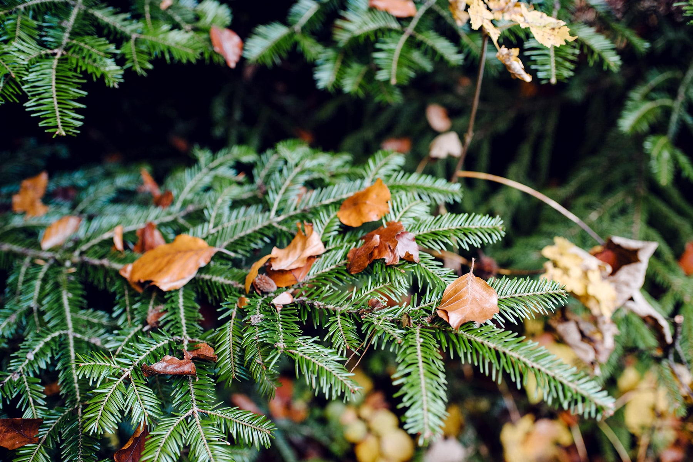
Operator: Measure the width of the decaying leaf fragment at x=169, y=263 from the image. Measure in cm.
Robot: Something like 3.7 cm.
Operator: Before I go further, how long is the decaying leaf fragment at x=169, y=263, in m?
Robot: Around 0.074 m, longest side.
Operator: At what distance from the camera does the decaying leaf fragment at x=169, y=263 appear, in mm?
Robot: The depth is 318 mm.
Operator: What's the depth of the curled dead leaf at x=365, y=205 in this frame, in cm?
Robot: It's roughly 31.1 cm from the lens.
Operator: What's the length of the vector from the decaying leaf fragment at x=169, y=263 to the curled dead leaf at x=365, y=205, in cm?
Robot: Straight line: 16.1 cm.
